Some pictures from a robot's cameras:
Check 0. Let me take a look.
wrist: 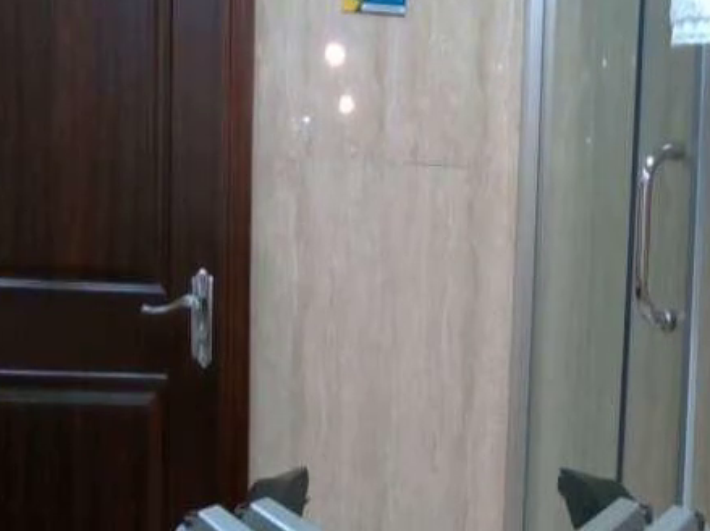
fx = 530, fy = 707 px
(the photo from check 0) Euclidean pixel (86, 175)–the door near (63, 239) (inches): 4.3
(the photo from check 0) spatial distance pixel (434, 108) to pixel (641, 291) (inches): 20.9
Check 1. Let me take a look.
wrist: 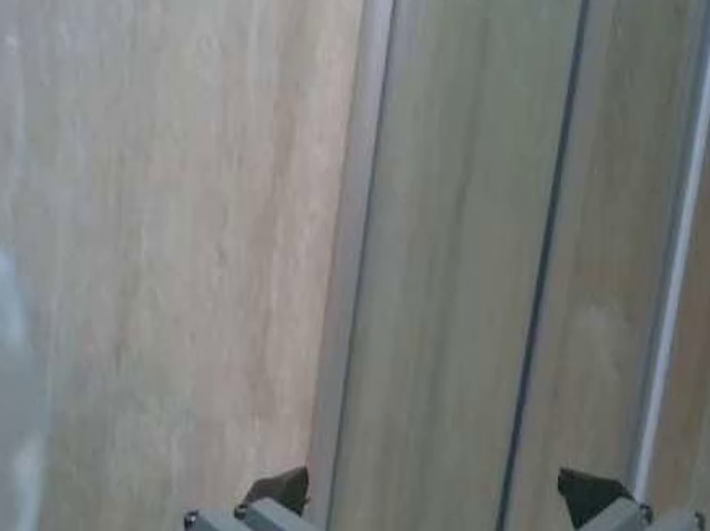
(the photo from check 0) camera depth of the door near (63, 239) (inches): 44.6
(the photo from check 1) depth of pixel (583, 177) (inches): 14.6
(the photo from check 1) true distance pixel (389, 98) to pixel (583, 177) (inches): 14.6
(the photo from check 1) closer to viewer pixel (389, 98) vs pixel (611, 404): pixel (611, 404)
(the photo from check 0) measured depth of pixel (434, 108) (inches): 40.0
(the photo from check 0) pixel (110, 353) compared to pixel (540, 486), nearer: pixel (540, 486)
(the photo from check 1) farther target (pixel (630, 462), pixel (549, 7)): pixel (549, 7)
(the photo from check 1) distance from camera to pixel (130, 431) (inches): 26.8
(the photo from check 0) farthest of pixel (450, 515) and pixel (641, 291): pixel (450, 515)
